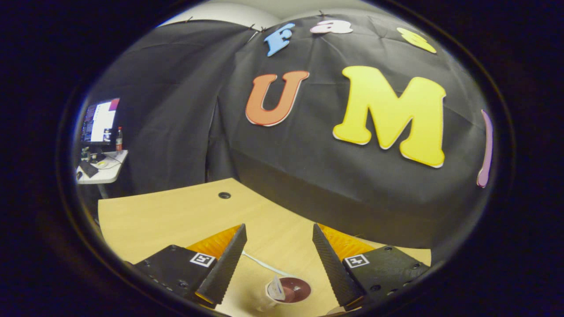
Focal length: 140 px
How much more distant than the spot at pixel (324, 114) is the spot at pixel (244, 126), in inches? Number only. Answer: 9.9
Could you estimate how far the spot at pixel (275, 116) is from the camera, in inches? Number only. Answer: 21.7
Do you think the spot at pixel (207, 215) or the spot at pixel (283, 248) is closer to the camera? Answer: spot at pixel (283, 248)
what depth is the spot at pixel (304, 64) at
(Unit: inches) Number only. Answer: 18.2
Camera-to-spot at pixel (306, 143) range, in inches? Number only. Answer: 18.4
